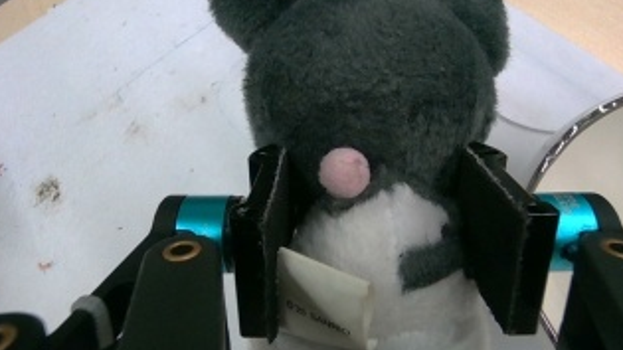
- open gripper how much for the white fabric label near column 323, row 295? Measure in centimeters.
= 1.8
